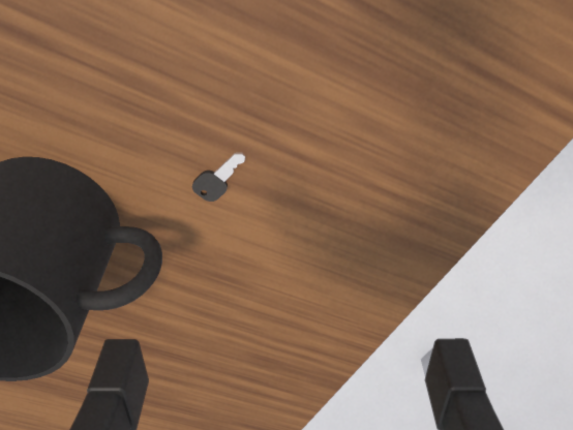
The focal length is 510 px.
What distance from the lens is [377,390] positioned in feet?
6.321

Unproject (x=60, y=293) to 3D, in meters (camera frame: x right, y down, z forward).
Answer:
(-0.109, 0.038, 0.248)

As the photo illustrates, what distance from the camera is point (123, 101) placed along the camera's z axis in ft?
0.905

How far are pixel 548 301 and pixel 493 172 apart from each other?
5.054ft

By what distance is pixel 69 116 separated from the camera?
0.922 feet

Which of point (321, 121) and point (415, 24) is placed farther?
point (321, 121)

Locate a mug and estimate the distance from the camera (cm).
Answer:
(43, 252), 25.0 cm

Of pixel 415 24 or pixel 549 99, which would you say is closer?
pixel 415 24

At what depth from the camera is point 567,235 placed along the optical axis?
57.75 inches

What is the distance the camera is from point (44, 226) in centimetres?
26.0

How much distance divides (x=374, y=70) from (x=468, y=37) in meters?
0.048

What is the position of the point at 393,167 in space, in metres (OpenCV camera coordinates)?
(0.063, -0.028, 0.302)

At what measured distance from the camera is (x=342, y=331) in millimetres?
392

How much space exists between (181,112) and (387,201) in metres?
0.134

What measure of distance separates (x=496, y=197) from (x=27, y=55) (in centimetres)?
27.7

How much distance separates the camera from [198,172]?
11.95 inches

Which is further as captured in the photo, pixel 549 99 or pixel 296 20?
pixel 549 99

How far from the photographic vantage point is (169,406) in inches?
17.83

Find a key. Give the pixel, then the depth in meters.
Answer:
[216,179], 0.303 meters
